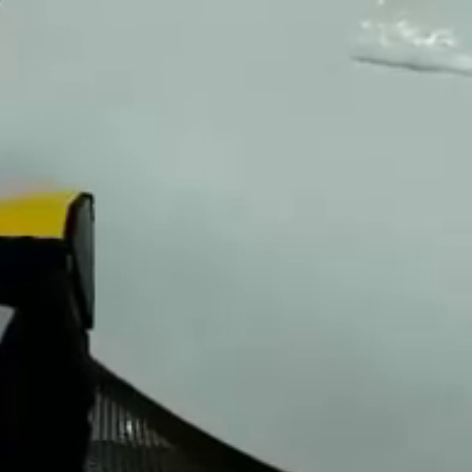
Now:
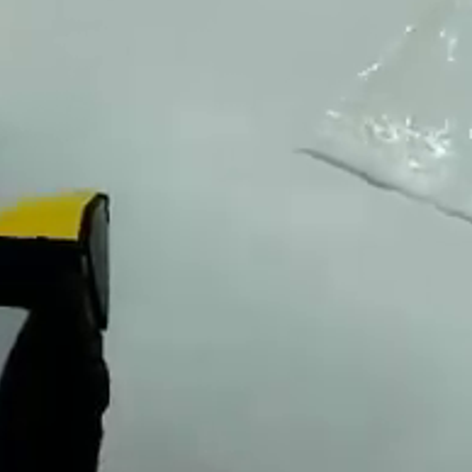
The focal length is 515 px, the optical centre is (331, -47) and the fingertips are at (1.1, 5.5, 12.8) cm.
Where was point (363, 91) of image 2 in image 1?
[383, 10]
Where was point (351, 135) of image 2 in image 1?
[383, 37]
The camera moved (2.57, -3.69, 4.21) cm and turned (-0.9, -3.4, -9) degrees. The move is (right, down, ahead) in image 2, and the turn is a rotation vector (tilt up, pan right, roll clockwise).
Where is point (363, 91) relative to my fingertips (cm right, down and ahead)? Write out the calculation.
Match in image 1: (383, 10)
Lens distortion: small
Without the rotation = (383, 10) rotated by (0.9, 3.4, 9) degrees = (405, 12)
Disparity in y = 12 − 91 = -79 px
Pixels from centre = 12 − (-47) = 59 px
Depth = (focal length × move down − pixels from centre × move ahead) / disparity = (515 × (-3.69) − 59 × 4.21) / (-79) = (-1900.35 − 248.39) / (-79) = -2148.74 / (-79) = 27.2 cm
Right of the camera ≈ 1.8 cm
Down from the camera ≈ 7.5 cm
From the fingertips = (right, down, depth) − fingertips = (1.8, 7.5, 27.2) − (1.1, 5.5, 12.8) = (0.7, 2.0, 14.4) cm
Between the fingers? no
